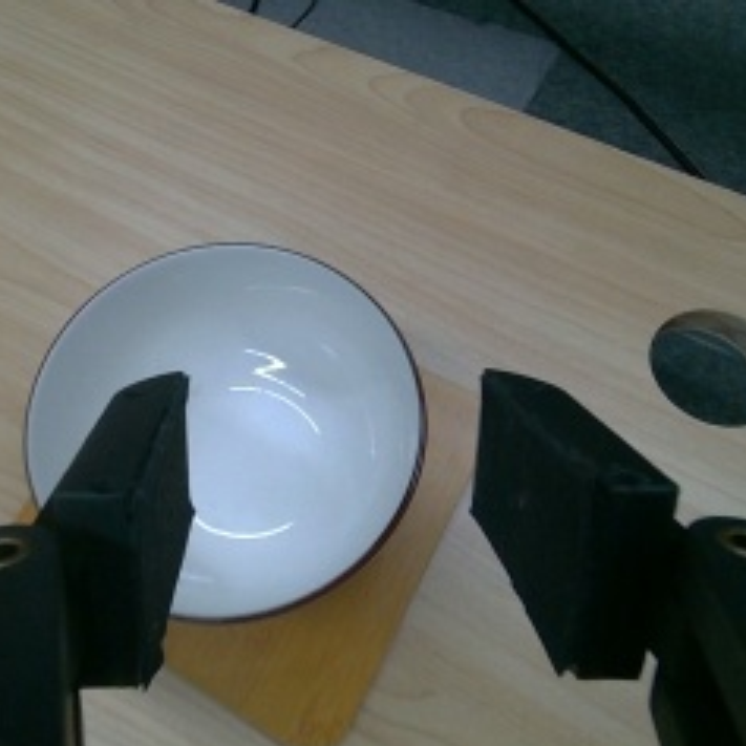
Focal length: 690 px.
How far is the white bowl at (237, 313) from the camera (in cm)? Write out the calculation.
Real span ≈ 11.3 cm
Edge pixels: (89, 301), (375, 543)
Span in the image = √((375 − 89)² + (543 − 301)²) = 375 px
Depth = focal length × real span ÷ span in the image = 690 × 11.3 ÷ 375 = 20.8 cm
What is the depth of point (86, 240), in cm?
31.0
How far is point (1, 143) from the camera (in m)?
0.338
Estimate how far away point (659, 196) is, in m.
0.300
